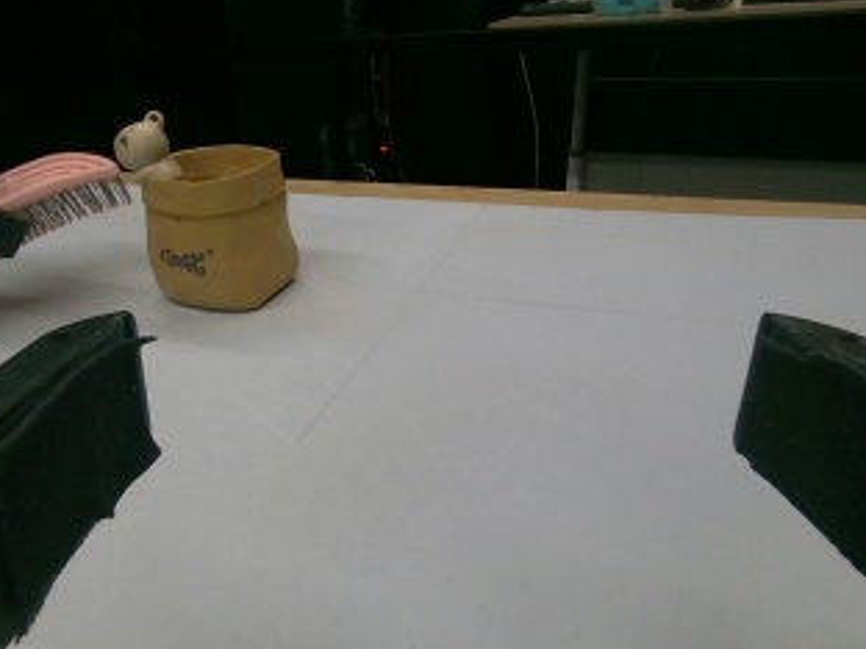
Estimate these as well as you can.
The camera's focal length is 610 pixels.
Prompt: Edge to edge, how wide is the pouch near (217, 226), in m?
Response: From the image, the width of the pouch near (217, 226) is estimated at 0.076 metres.

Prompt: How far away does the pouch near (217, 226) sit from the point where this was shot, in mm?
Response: From the lens, the pouch near (217, 226) is about 311 millimetres away.

